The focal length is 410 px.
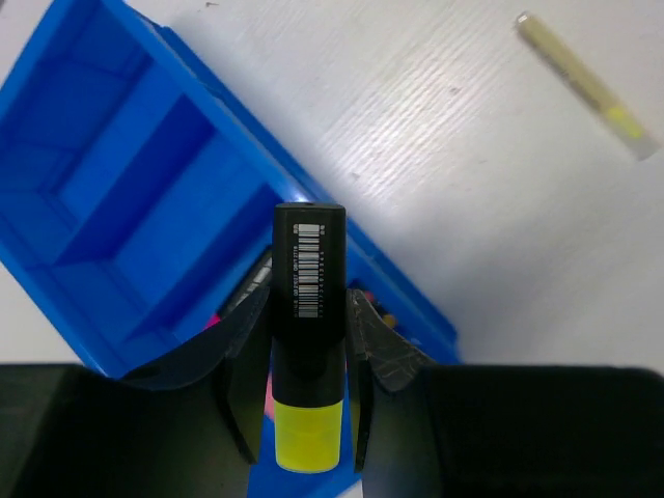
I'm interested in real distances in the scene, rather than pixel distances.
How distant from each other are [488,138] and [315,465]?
0.762 feet

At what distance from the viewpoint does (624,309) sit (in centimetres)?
26.7

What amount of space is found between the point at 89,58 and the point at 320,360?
11.45 inches

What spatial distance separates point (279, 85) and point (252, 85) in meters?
0.022

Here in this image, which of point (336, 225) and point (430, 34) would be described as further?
point (430, 34)

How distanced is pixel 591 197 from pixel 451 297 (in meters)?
0.112

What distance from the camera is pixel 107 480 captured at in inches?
1.63

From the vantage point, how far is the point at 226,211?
1.085 feet

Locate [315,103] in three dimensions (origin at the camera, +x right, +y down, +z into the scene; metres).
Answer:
(-0.006, -0.112, 0.304)

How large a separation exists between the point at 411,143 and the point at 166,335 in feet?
0.835

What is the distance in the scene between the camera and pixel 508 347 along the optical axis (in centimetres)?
29.0

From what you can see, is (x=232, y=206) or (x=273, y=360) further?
(x=232, y=206)

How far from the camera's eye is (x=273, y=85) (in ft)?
1.021

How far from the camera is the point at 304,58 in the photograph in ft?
0.992

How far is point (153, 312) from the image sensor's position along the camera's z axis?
0.986ft

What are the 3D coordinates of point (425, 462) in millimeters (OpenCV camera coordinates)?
(10, 20, 39)

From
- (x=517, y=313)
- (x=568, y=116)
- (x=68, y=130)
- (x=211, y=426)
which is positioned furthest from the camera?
(x=68, y=130)

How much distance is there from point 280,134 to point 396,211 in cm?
10.7

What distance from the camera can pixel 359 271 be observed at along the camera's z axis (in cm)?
22.6

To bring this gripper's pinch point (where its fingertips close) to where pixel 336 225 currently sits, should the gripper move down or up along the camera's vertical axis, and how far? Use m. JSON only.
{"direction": "up", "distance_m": 0.026}

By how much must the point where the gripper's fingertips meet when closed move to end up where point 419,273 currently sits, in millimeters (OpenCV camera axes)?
(76, -2, 150)

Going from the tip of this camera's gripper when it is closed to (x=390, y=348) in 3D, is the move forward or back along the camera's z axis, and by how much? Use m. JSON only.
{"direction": "back", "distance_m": 0.060}

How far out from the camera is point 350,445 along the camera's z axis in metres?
0.280

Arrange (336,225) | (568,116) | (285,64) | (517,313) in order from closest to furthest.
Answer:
1. (336,225)
2. (568,116)
3. (517,313)
4. (285,64)

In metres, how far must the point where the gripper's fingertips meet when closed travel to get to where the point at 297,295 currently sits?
0.014

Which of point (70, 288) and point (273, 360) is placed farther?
point (70, 288)

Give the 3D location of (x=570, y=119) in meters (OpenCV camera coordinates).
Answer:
(0.160, -0.087, 0.262)
